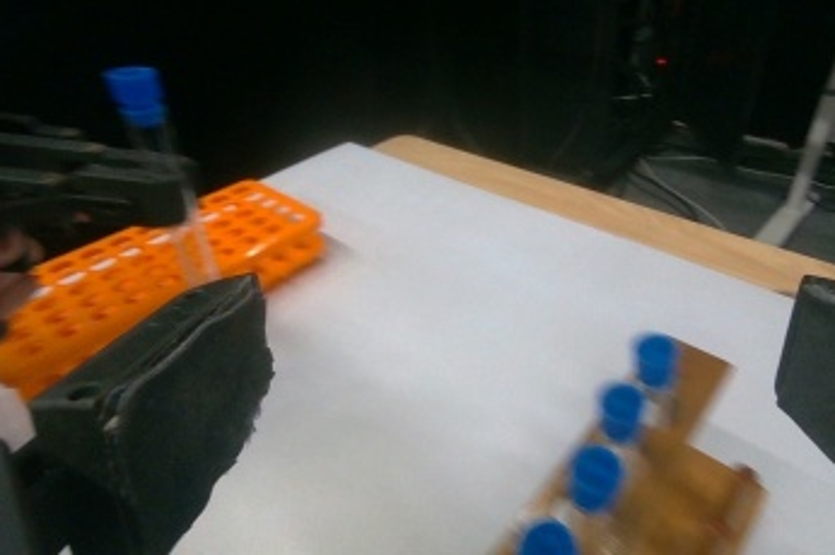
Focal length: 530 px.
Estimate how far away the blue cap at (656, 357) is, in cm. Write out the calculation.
Real size ≈ 2.0 cm
Opposite edges: (656, 334), (656, 387)
Size in pixels = 387 - 334 = 53 px
Depth = focal length * real size / size in pixels = 530 * 2.0 / 53 = 20.0 cm
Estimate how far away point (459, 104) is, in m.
1.759
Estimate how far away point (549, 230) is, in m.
0.500
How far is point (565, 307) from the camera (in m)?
0.409
